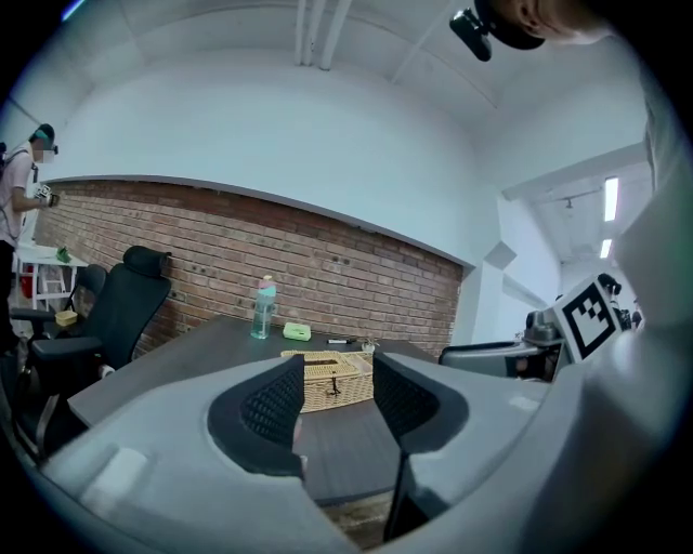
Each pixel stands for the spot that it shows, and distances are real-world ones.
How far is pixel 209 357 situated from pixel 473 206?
199.7cm

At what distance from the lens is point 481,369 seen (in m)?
0.121

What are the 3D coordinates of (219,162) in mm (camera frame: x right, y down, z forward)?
(-685, -614, 649)

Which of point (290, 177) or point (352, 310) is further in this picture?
point (352, 310)

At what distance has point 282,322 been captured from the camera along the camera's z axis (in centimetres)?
87.2

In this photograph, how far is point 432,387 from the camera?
0.061m

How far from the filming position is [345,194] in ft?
2.787

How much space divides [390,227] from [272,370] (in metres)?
0.959

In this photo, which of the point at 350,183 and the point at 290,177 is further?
the point at 350,183

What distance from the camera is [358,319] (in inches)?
39.58

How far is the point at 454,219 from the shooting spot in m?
1.101

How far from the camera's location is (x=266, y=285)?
2.125ft

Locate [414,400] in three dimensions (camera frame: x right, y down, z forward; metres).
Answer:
(0.035, 0.064, 0.068)

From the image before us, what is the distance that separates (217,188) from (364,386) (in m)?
1.149

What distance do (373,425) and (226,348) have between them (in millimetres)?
511

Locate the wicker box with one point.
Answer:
(330, 382)

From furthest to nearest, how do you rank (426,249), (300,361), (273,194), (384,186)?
1. (426,249)
2. (384,186)
3. (273,194)
4. (300,361)

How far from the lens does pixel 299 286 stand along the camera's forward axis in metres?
0.907
